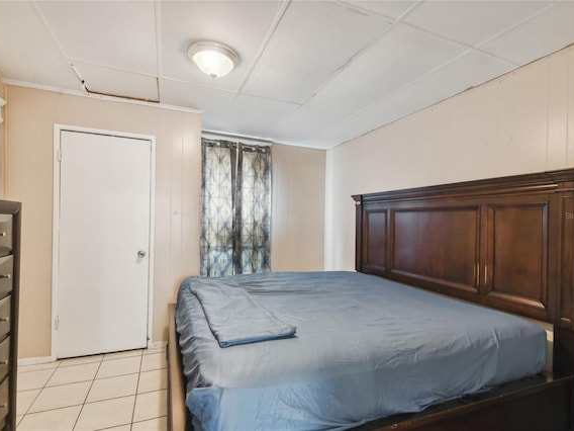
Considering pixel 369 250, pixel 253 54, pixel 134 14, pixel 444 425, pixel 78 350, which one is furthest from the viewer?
pixel 369 250

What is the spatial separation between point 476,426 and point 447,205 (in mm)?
1585

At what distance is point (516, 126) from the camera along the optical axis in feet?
6.74

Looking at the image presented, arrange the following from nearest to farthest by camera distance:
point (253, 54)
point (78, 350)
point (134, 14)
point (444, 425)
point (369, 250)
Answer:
point (444, 425) < point (134, 14) < point (253, 54) < point (78, 350) < point (369, 250)

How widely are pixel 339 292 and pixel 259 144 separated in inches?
93.9

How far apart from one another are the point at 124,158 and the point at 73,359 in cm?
193

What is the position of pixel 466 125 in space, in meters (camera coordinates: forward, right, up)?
(2.39, 1.49, 0.75)

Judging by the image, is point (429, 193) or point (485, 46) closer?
point (485, 46)

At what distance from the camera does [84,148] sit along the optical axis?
2555 mm

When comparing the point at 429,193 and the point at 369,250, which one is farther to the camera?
the point at 369,250

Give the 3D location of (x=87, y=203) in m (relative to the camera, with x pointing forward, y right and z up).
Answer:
(2.56, -1.87, 0.11)

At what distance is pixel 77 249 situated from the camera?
8.33 feet

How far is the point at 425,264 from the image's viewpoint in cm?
261

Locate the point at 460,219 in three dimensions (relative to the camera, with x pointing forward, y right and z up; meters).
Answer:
(2.33, 1.40, -0.03)

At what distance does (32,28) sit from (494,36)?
2832 mm

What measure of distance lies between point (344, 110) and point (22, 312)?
11.6 ft

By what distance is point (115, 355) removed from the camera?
8.59ft

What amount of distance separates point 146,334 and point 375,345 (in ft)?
7.82

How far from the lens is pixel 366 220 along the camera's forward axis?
3.39 metres

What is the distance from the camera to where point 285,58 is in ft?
6.50

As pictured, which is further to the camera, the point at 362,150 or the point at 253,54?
the point at 362,150

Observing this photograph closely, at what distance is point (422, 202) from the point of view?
2.67m

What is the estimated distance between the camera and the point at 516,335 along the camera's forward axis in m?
1.63
